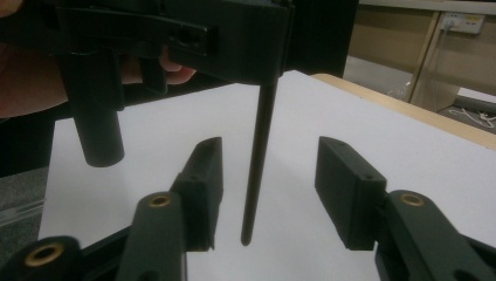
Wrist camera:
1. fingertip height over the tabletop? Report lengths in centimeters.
12.8 centimeters
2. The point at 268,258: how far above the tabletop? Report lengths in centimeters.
0.0 centimeters
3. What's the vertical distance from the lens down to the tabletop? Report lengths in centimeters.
19.5 centimeters
